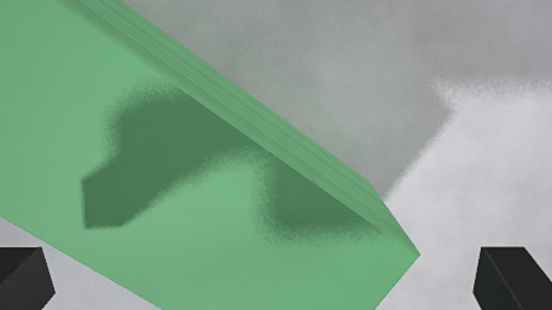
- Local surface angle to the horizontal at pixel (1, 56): 0 degrees
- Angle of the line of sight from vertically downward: 13 degrees
